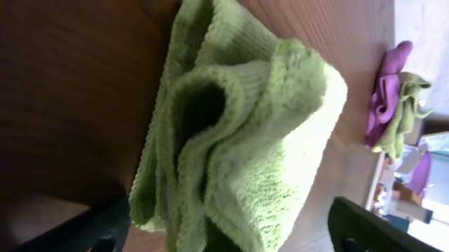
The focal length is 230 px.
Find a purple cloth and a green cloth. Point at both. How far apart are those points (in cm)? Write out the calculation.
Purple cloth: at (386, 95), depth ≈ 48.8 cm
Green cloth: at (390, 143), depth ≈ 51.9 cm
Gap in the image plane ≈ 11.2 cm
Depth gap = 51.9 - 48.8 = 3.1 cm
Straight-line distance = √(gap in the image plane² + depth gap²) = √(11.2² + 3.1²) = 11.6 cm
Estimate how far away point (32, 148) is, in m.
0.070
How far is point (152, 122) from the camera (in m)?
0.099
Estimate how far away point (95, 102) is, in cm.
8.1
